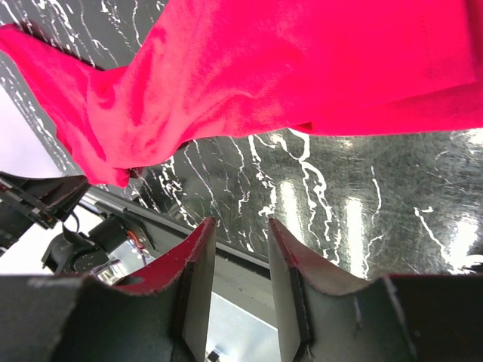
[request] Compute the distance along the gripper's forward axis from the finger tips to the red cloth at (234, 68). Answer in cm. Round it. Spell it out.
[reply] ten centimetres
